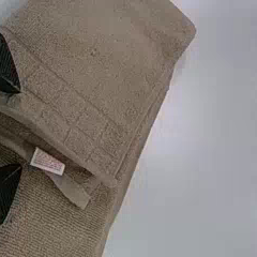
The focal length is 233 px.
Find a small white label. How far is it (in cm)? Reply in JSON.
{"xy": [48, 162], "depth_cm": 18.9}
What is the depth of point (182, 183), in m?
0.29
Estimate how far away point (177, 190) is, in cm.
28.5
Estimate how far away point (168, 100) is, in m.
0.32
